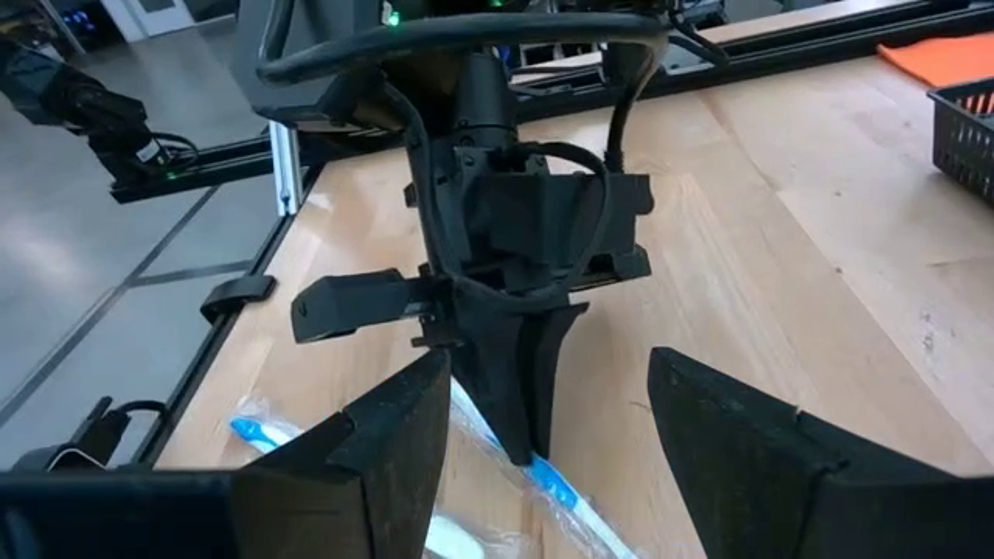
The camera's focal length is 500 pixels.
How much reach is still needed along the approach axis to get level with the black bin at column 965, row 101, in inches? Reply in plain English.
In the pointing direction, the distance still to close between the jaws and the black bin at column 965, row 101 is 10.1 inches.
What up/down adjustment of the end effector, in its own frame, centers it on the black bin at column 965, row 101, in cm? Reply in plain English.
For the arm to point straight at the black bin at column 965, row 101, its up/down shift in the tool frame is 5.1 centimeters up.
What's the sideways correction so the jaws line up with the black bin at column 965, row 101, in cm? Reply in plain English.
The arm's lateral step to align the jaws with the black bin at column 965, row 101 is 29.7 centimeters right.
